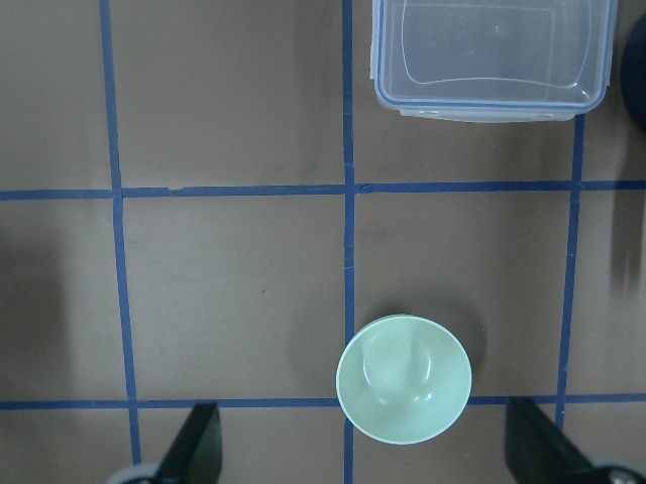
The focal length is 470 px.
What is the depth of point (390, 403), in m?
0.511
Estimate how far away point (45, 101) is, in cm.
48.2
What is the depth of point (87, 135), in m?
0.486
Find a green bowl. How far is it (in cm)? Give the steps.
Position in the image: (405, 368)
Opposite edges: (340, 359), (466, 401)
Span in pixels = sqrt((466 - 340)^2 + (401 - 359)^2) = 133 px
True span: about 13.2 cm
Distance = focal length * true span / span in pixels = 470 * 13.2 / 133 = 46.6 cm
